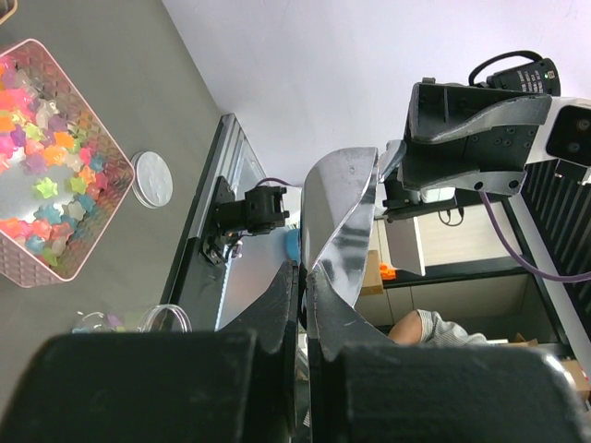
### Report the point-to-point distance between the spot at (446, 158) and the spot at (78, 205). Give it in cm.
38.7

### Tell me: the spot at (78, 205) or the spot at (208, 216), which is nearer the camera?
spot at (78, 205)

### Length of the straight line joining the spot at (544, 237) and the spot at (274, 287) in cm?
449.0

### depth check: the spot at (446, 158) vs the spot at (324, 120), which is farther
spot at (324, 120)

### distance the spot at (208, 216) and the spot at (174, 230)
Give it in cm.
10.0

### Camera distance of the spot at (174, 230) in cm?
59.7

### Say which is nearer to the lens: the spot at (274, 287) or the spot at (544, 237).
spot at (274, 287)

